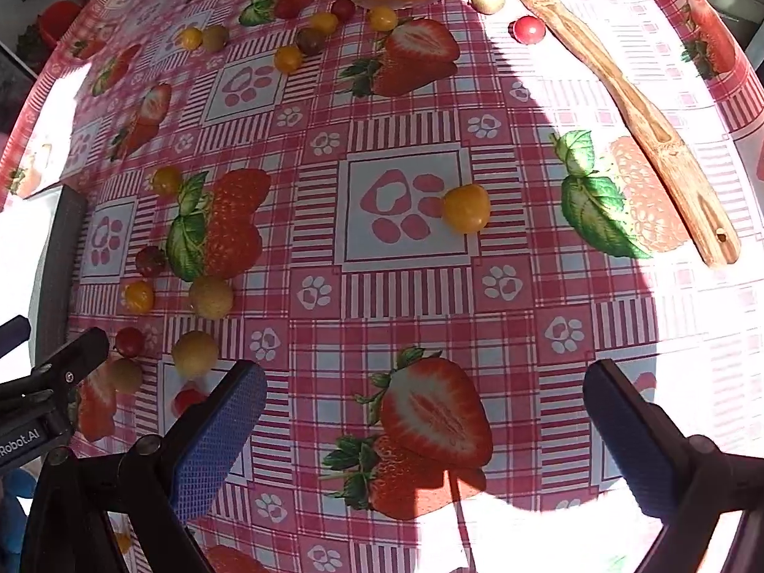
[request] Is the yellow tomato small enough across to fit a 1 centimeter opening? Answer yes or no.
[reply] no
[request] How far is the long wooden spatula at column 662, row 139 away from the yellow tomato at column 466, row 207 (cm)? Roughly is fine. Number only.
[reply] 13
